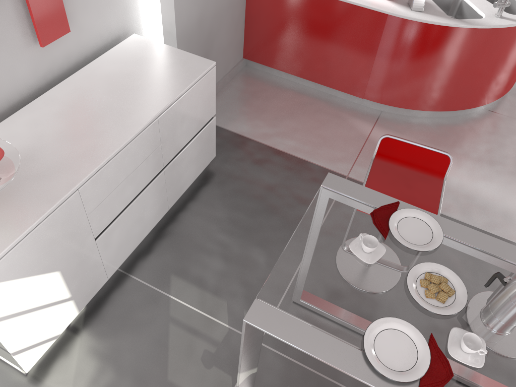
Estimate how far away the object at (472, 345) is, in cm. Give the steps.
Opposite edges: (460, 343), (485, 343)
Physical span ≈ 8.0 cm
Apparent span = 485 - 460 = 25 px
Focal length ≈ 450 px
Depth = focal length * physical span / apparent span = 450 * 8.0 / 25 = 144.0 cm
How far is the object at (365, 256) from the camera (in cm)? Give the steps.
Opposite edges: (356, 237), (378, 260)
Physical span ≈ 12.1 cm
Apparent span = sqrt((378 - 356)^2 + (260 - 237)^2) = 32 px
Depth = focal length * physical span / apparent span = 450 * 12.1 / 32 = 170.2 cm
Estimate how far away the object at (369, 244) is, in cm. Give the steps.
Opposite edges: (367, 234), (367, 253)
Physical span ≈ 7.1 cm
Apparent span = 253 - 234 = 19 px
Depth = focal length * physical span / apparent span = 450 * 7.1 / 19 = 168.2 cm
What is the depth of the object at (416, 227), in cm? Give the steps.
Opposite edges: (390, 230), (442, 230)
Physical span ≈ 20.9 cm
Apparent span = 442 - 390 = 52 px
Depth = focal length * physical span / apparent span = 450 * 20.9 / 52 = 180.9 cm
